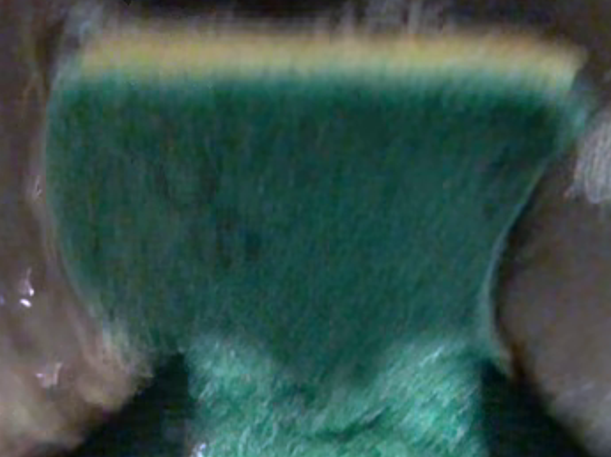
From the fingertips, the distance to the green sponge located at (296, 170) comes to 3.7 cm.
